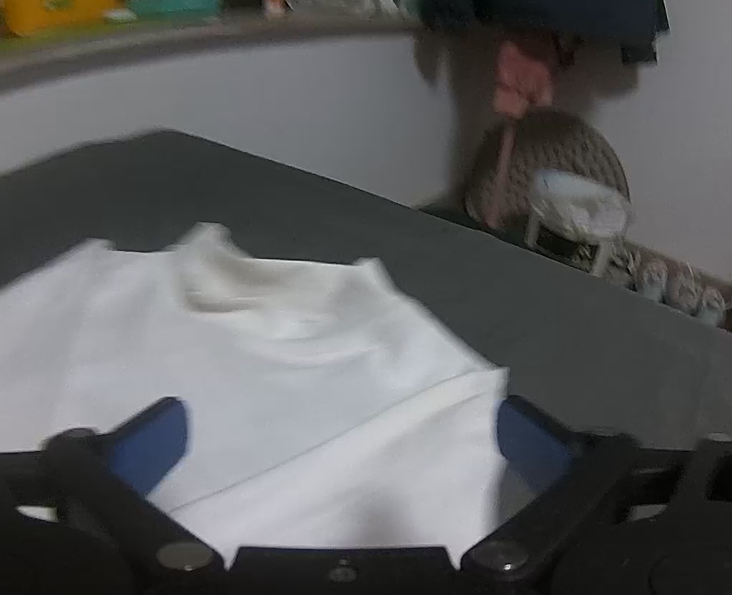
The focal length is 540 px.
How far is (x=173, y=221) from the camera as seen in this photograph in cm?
47.3

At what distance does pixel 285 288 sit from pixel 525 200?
1201 millimetres

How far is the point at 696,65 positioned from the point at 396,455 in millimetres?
1398

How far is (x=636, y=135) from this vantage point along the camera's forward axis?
1.314 meters

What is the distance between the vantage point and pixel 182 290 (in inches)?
15.03

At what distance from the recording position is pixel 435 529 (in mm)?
235

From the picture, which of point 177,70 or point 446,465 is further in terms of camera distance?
point 177,70

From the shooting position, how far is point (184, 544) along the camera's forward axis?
2.38 inches

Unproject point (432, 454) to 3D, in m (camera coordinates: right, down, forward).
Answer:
(0.035, 0.081, 0.268)

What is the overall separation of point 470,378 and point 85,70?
64.2cm

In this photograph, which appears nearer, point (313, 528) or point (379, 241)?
point (313, 528)

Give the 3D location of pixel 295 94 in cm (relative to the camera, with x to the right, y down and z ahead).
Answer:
(-13.2, -38.9, 97.3)

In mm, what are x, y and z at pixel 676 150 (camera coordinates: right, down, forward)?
(863, -394, 1263)

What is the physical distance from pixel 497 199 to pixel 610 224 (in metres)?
0.377

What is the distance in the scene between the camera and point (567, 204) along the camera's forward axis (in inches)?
46.34

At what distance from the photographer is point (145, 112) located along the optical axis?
725mm

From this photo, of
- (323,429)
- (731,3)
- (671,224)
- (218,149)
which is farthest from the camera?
(671,224)

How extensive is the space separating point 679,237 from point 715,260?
130 millimetres

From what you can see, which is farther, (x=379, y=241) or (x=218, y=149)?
(x=218, y=149)

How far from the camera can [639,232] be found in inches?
56.27

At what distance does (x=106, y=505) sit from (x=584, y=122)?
1.558 m

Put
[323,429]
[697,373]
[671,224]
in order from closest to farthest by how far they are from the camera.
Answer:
[323,429] < [697,373] < [671,224]

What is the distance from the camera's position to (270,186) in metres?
0.551
